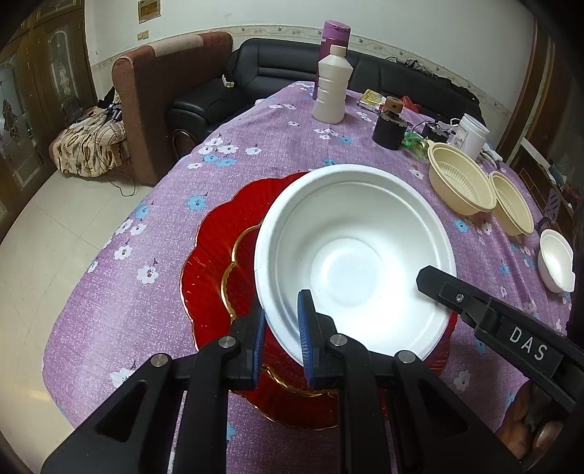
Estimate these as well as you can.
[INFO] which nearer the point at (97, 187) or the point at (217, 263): point at (217, 263)
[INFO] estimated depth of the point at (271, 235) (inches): 4.6
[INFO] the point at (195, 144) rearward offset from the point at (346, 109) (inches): 27.6
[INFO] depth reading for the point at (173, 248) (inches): 7.4
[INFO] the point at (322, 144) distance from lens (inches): 12.7
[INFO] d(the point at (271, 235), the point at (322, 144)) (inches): 10.3
